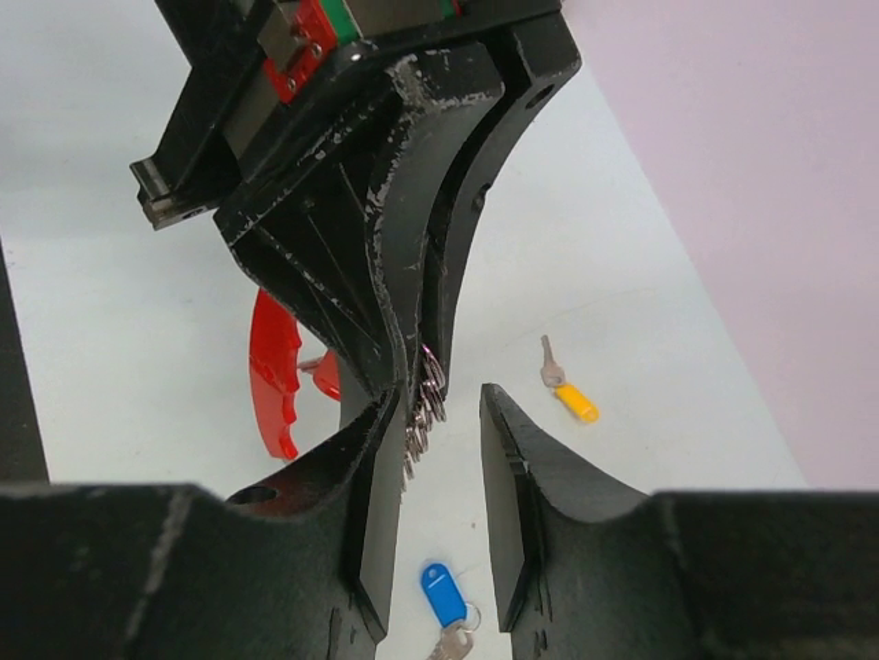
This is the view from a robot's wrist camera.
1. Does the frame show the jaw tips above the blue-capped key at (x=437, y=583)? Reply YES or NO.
YES
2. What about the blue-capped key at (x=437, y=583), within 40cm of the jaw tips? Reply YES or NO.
YES
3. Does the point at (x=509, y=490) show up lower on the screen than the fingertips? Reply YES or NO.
YES
